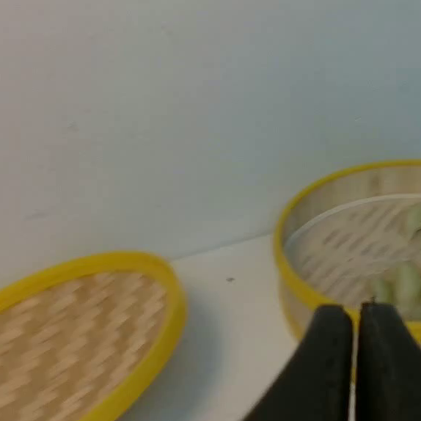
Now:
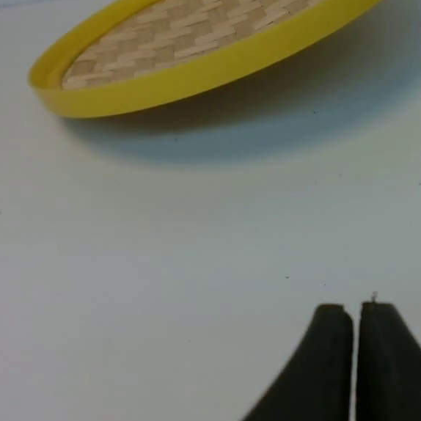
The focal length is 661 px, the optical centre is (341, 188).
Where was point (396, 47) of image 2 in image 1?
[174, 370]
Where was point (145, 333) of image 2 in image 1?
out of view
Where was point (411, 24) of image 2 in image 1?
[185, 342]
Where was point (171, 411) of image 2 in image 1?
out of view
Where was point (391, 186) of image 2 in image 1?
out of view
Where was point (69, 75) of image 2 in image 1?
out of view
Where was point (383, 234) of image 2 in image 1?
out of view
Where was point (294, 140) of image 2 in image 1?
out of view
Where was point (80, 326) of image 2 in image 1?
out of view
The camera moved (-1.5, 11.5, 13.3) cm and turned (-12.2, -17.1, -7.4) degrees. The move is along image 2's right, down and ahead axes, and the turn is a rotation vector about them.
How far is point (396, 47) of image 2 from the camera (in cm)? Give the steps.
Same point in image 1: (174, 370)
Lens distortion: small
Corrected for the turn = (174, 370) rotated by (12.2, 17.1, 7.4) degrees = (365, 212)
Shift in y = 212 - 47 = 165 px
Pixels from centre = 212 - 188 = 24 px
Depth = (focal length * move down - pixels from centre * move ahead) / shift = (661 * 11.5 - 24 * 13.3) / 165 = (7601.5 - 319.2) / 165 = 7282.3 / 165 = 44.1 cm
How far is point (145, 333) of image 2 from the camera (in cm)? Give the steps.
Same point in image 1: out of view, so can't triangulate
Depth: about 28.8 cm
